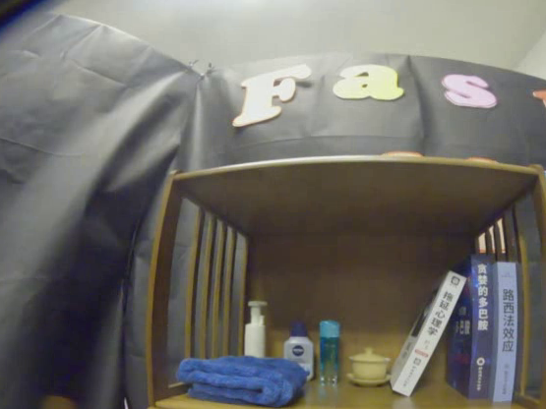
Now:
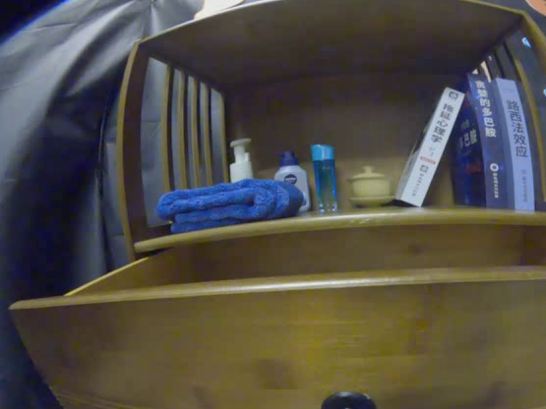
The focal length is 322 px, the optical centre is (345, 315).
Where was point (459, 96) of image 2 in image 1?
[460, 282]
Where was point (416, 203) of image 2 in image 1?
[406, 392]
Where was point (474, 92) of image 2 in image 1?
[475, 279]
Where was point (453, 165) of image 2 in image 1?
[447, 347]
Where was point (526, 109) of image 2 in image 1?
[520, 297]
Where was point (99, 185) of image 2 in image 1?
[124, 297]
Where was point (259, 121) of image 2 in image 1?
[277, 276]
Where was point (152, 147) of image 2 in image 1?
[178, 276]
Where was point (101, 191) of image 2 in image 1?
[125, 304]
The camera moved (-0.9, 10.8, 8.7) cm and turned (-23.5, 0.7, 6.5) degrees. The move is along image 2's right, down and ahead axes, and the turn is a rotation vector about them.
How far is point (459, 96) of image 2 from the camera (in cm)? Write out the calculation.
In image 1: (460, 282)
Lens distortion: too large to triangulate
Depth: about 37.5 cm
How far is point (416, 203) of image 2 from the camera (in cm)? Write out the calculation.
In image 1: (406, 392)
Lens distortion: too large to triangulate
Depth: about 46.1 cm
